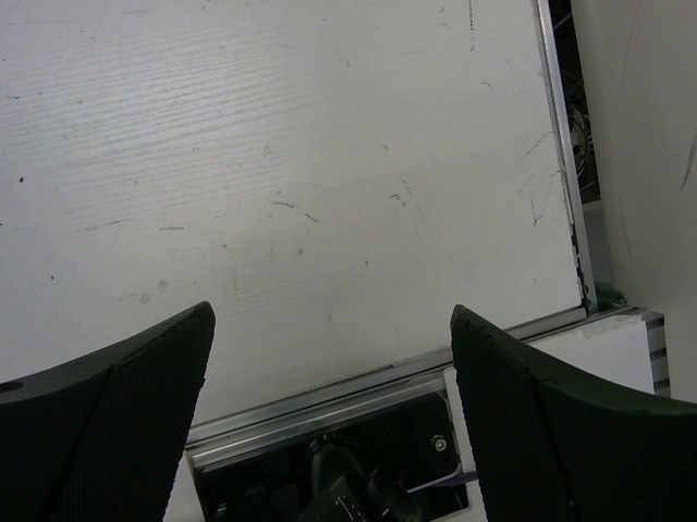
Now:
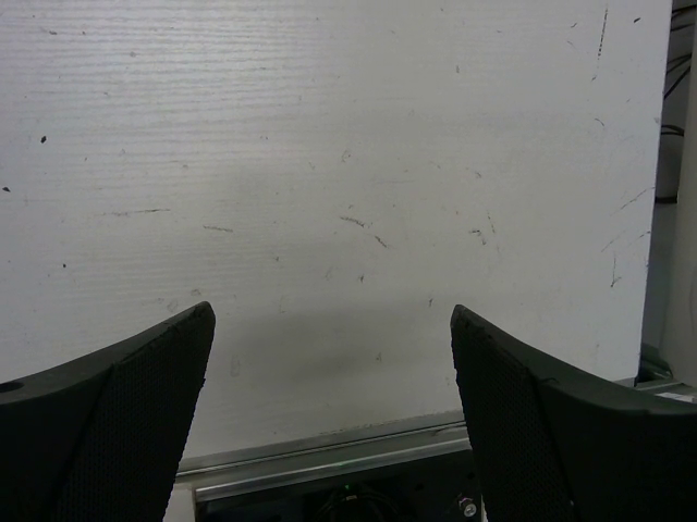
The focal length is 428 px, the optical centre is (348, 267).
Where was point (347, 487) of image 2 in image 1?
[325, 437]
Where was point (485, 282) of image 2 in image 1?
[413, 238]
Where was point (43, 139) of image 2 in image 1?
[21, 180]
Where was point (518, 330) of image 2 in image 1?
[454, 276]
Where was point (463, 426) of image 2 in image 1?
[428, 375]
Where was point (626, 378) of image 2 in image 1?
[574, 308]
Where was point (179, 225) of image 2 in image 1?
[139, 231]
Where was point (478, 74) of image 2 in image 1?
[367, 64]
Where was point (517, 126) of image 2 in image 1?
[412, 101]
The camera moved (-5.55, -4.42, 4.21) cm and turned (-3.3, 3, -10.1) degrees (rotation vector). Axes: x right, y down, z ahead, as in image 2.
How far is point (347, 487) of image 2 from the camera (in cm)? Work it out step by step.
Match in image 1: (325, 437)
Lens distortion: small
Corrected for the turn = (325, 437) rotated by (3.3, -3, 10.1) degrees = (276, 402)
Shift in y = 402 − 487 = -85 px
Pixels from centre = 402 − 267 = 135 px
Depth = (focal length × move down − pixels from centre × move ahead) / shift = (428 × (-4.42) − 135 × 4.21) / (-85) = (-1891.76 − 568.35) / (-85) = -2460.11 / (-85) = 28.9 cm
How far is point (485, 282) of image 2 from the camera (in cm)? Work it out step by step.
Match in image 1: (413, 238)
Lens distortion: small
Corrected for the turn = (413, 238) rotated by (3.3, -3, 10.1) degrees = (397, 223)
Shift in x = 397 − 485 = -88 px
Pixels from centre = 397 − 348 = 49 px
Depth = (focal length × move right − pixels from centre × move ahead) / shift = (428 × (-5.55) − 49 × 4.21) / (-88) = (-2375.4 − 206.29) / (-88) = -2581.69 / (-88) = 29.3 cm
